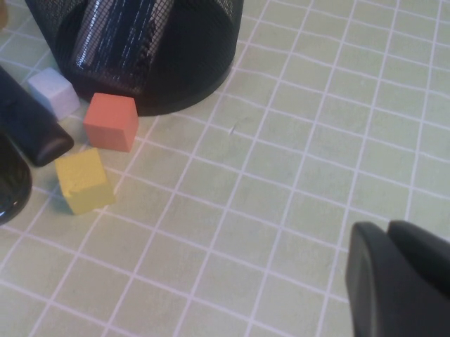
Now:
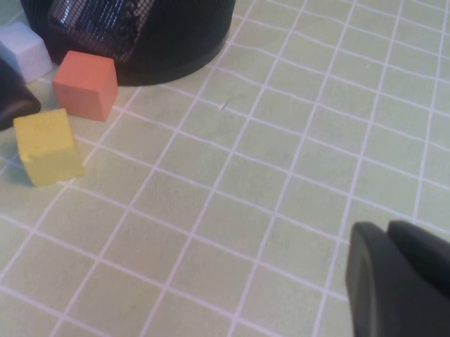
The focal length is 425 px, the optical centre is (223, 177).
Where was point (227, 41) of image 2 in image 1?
[233, 67]
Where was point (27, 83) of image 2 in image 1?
[60, 120]
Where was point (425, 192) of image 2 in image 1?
[415, 200]
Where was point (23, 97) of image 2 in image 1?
[58, 136]
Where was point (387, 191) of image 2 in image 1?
[381, 201]
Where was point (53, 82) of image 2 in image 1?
[84, 123]
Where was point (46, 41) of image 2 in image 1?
[73, 84]
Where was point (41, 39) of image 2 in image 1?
[70, 83]
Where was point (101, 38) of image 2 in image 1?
[121, 78]
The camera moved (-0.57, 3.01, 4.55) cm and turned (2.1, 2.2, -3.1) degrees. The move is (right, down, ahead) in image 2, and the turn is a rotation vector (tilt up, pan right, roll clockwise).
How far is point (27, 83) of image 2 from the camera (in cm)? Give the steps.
In image 1: (60, 120)
Lens distortion: small
Without the rotation = (60, 120) rotated by (-2.1, -2.2, 3.1) degrees = (45, 126)
Disparity in y = 126 - 83 = 43 px
Pixels from centre = 126 - 177 = -51 px
Depth = (focal length * move down - pixels from centre * move ahead) / disparity = (425 * 3.01 - (-51) * 4.55) / 43 = (1279.25 - (-232.05)) / 43 = 1511.3 / 43 = 35.1 cm
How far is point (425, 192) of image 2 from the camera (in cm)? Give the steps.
In image 1: (415, 200)
Lens distortion: small
Without the rotation = (415, 200) rotated by (-2.1, -2.2, 3.1) degrees = (394, 225)
Disparity in y = 225 - 192 = 33 px
Pixels from centre = 225 - 177 = 48 px
Depth = (focal length * move down - pixels from centre * move ahead) / disparity = (425 * 3.01 - 48 * 4.55) / 33 = (1279.25 - 218.4) / 33 = 1060.85 / 33 = 32.1 cm
